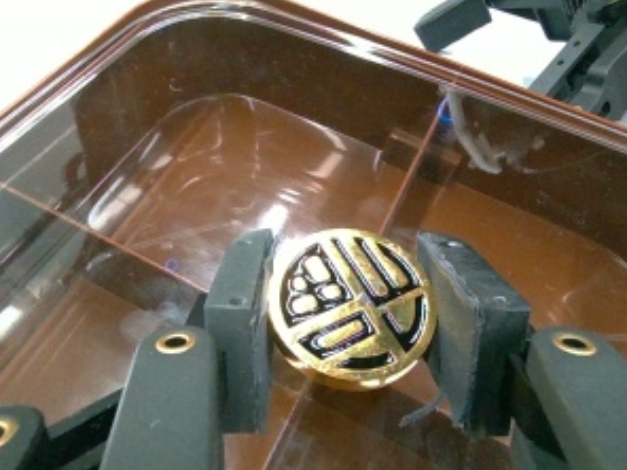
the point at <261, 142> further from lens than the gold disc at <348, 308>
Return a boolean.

True

